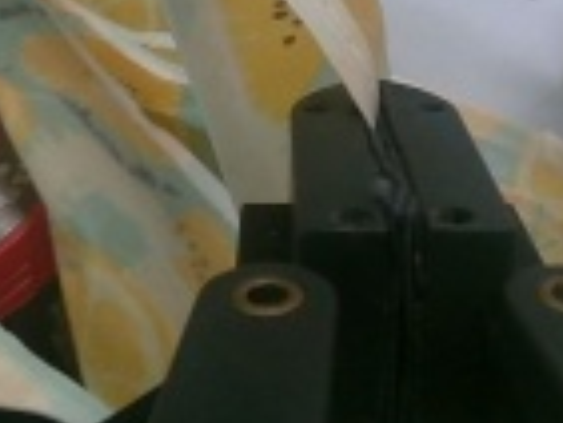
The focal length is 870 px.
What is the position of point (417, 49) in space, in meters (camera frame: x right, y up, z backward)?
(0.046, 0.055, -0.291)

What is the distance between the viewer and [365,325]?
8.2cm

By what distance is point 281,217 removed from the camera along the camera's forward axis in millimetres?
95

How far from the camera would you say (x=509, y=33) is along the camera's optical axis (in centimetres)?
29.3

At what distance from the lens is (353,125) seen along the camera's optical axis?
0.104m

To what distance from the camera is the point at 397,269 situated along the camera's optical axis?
0.082 metres

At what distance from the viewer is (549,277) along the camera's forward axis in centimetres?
7.4

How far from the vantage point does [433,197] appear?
0.085 meters

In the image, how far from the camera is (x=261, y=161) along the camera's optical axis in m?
0.137

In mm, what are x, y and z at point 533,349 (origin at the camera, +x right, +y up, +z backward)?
(19, -10, -66)

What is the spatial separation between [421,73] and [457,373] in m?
0.213

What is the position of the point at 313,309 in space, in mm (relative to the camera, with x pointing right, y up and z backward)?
(3, -8, -71)

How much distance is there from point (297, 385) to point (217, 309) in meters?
0.012

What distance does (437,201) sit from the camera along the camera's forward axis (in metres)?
0.083
